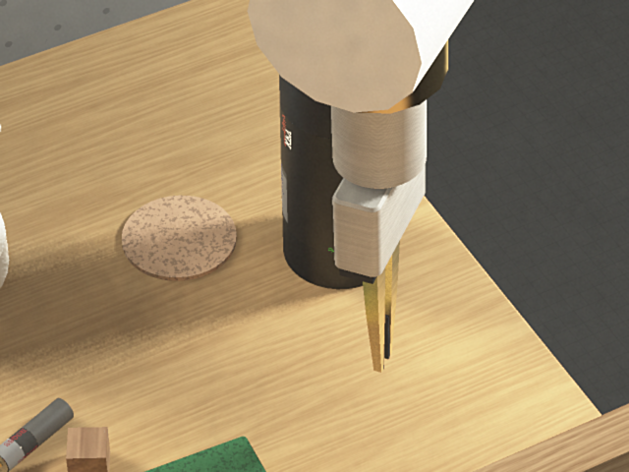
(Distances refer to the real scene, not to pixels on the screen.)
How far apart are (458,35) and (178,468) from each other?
1.726 meters

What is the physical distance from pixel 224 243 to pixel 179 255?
0.036 meters

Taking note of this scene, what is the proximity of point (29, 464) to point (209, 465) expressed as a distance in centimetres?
13.7

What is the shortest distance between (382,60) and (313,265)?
44.5 centimetres

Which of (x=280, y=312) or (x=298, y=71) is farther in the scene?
(x=280, y=312)

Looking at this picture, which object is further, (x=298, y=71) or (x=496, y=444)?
(x=496, y=444)

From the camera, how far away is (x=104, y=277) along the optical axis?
1.785 m

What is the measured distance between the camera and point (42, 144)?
188.8 cm

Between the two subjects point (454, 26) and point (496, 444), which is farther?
point (496, 444)

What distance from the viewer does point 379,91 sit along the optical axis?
135.6 cm

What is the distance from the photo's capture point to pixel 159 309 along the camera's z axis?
1.762 meters

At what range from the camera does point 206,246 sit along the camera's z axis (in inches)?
70.93

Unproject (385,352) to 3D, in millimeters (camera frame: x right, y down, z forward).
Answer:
(49, 80, 1613)

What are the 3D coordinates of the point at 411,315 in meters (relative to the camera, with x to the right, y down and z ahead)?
(0.072, 0.059, 1.756)

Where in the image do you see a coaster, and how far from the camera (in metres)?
(179, 238), 1.808 metres

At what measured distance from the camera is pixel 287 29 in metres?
1.356

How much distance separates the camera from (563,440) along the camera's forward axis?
0.911m

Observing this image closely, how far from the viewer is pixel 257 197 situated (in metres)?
1.844
